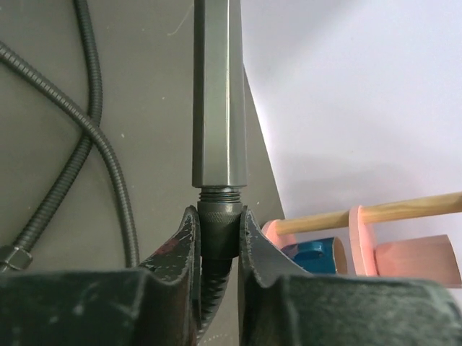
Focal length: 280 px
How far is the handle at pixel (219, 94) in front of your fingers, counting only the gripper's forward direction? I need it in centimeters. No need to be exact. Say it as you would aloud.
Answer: Three centimetres.
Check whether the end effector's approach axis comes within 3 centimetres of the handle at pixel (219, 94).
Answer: Nope.
